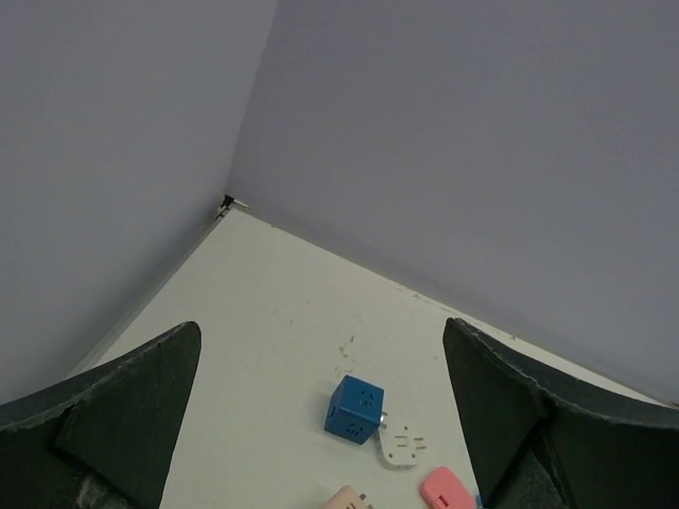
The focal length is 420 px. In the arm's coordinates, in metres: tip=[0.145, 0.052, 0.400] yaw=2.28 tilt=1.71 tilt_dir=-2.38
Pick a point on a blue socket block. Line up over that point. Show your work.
Blue socket block: at (354, 408)
Spot straight below the gripper: below the picture
Offset right in the picture ≈ 0.160 m
Offset up in the picture ≈ 0.186 m
Picture right, in the arm's axes = (cos(yaw), sin(yaw)) = (cos(2.28), sin(2.28)) = (-0.651, 0.759)
Picture up, in the arm's axes = (-sin(yaw), cos(yaw)) = (-0.759, -0.651)
Move = offset right × picture right + offset up × picture up = 0.160 × (-0.651, 0.759) + 0.186 × (-0.759, -0.651) = (-0.245, 0.000) m
Goal = tip + move = (0.145, 0.052) + (-0.245, 0.000) = (-0.100, 0.052) m
Length of the move = √((-0.245)² + 0.000²) = 0.245 m
Lined up before the move (within 0.02 m)? 0.245 ≥ 0.02, so no
